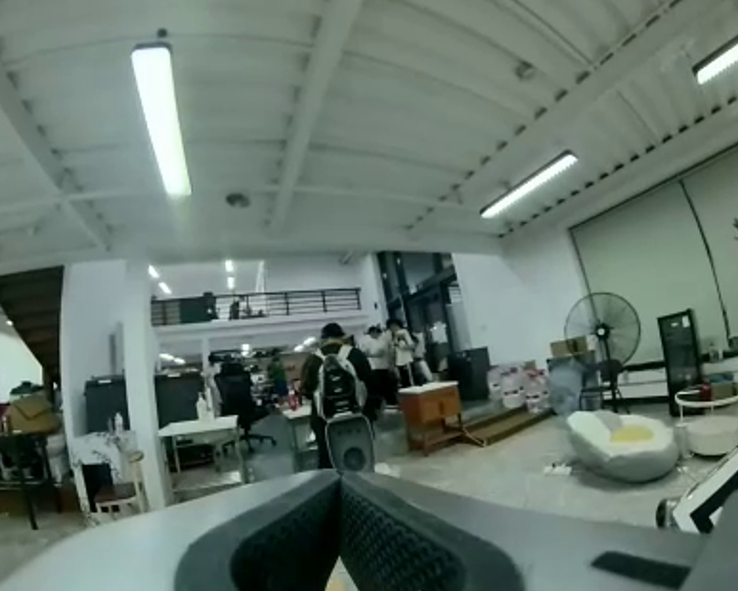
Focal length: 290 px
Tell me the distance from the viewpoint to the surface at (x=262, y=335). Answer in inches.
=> Estimated at 207.1in.
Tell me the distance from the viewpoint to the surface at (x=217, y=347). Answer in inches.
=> Estimated at 203.6in.
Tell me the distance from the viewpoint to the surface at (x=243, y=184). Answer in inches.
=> Estimated at 92.6in.
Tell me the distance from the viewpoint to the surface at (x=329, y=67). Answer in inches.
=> Estimated at 54.5in.
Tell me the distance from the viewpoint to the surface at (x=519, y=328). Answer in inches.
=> Estimated at 179.7in.
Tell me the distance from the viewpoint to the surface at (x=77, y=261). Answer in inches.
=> Estimated at 86.5in.
